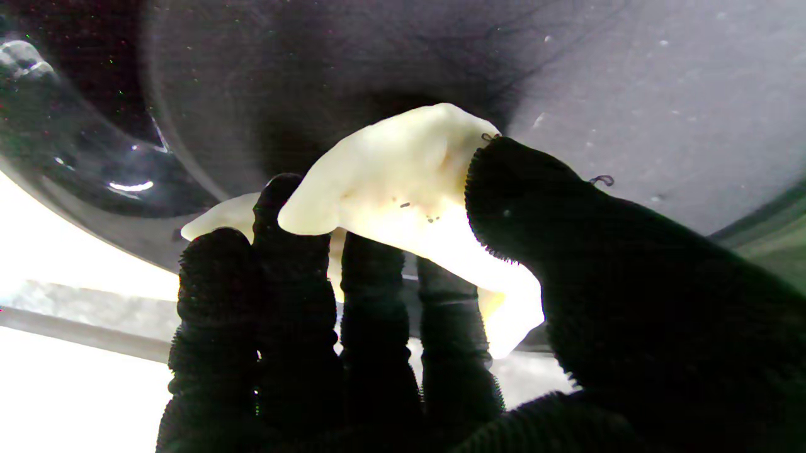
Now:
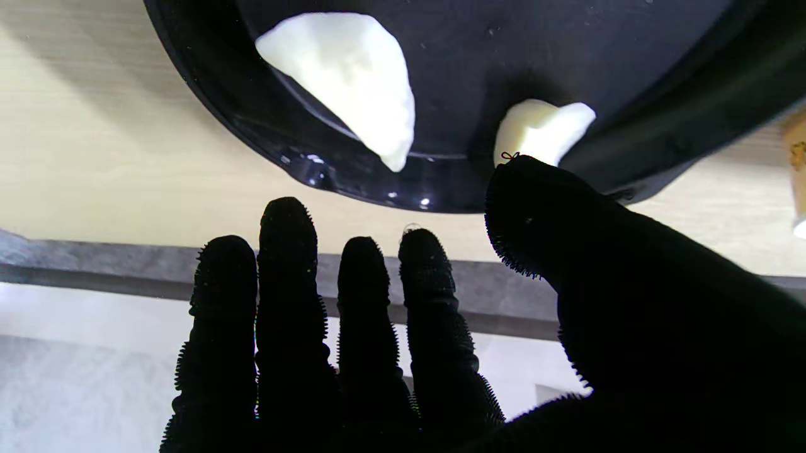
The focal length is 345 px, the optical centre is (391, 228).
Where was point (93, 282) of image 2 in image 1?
[65, 331]
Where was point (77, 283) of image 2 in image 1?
[49, 330]
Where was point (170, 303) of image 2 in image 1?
[140, 363]
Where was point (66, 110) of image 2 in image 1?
[24, 202]
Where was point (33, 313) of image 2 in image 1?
out of view
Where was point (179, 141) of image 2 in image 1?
hidden
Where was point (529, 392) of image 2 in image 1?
out of view
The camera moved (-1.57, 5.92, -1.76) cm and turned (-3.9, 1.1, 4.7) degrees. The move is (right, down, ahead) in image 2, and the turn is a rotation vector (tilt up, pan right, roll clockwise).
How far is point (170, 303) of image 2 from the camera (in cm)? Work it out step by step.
Same point in image 1: (140, 363)
Lens distortion: small
Corrected for the turn = (140, 363) rotated by (3.9, -1.1, -4.7) degrees = (147, 358)
Parallax in y = 358 − 303 = 55 px
Pixels from centre = 358 − 228 = 130 px
Depth = (focal length × move down − pixels from centre × move ahead) ÷ parallax = (345 × 5.92 − 130 × (-1.76)) ÷ 55 = (2042.4 − (-228.8)) ÷ 55 = 2271.2 ÷ 55 = 41.3 cm
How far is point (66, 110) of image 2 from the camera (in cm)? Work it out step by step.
Same point in image 1: (24, 202)
Lens distortion: small
Corrected for the turn = (24, 202) rotated by (3.9, -1.1, -4.7) degrees = (6, 209)
Parallax in y = 209 − 110 = 99 px
Pixels from centre = 209 − 228 = -19 px
Depth = (focal length × move down − pixels from centre × move ahead) ÷ parallax = (345 × 5.92 − (-19) × (-1.76)) ÷ 99 = (2042.4 − 33.44) ÷ 99 = 2008.96 ÷ 99 = 20.3 cm
